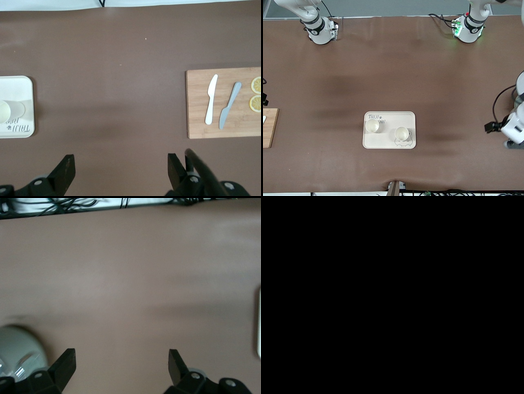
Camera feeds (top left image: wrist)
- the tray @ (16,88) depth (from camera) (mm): 561
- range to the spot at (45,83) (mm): 562
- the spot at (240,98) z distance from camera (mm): 538
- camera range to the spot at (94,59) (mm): 556
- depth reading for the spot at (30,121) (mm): 565
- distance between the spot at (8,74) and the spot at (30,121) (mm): 187
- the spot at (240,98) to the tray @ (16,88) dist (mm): 787
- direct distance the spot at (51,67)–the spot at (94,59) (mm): 157
